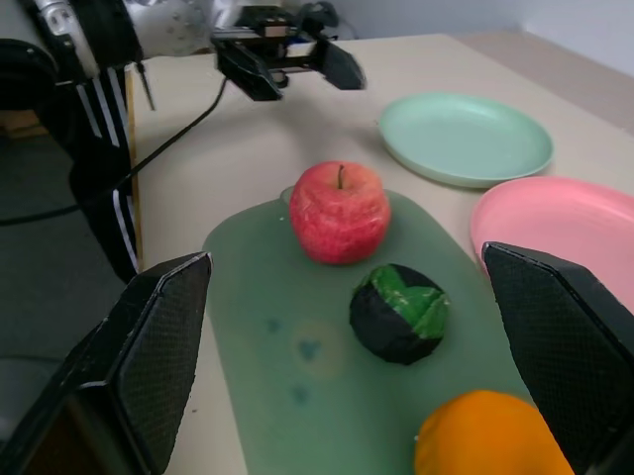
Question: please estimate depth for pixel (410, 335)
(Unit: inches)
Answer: 8.9 inches

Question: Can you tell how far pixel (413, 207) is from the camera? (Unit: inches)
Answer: 14.4 inches

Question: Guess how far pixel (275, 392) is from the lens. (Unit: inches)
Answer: 9.4 inches

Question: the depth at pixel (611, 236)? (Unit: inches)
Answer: 13.4 inches

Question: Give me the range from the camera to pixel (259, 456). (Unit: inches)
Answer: 8.4 inches

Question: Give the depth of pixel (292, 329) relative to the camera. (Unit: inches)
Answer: 10.7 inches

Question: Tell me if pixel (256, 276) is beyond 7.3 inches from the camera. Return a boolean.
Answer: true

